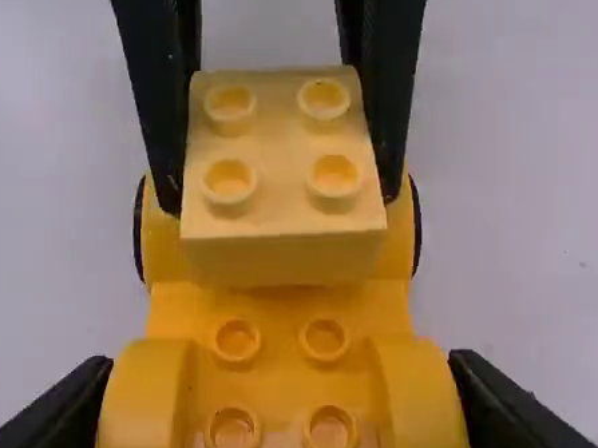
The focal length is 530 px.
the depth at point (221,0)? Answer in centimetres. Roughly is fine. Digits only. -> 21
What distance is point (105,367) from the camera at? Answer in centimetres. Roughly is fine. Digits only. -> 9
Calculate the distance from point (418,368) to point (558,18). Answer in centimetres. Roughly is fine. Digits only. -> 18
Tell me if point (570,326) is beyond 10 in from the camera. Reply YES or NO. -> NO.
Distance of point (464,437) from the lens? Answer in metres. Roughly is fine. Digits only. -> 0.08
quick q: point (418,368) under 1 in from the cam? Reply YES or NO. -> NO.
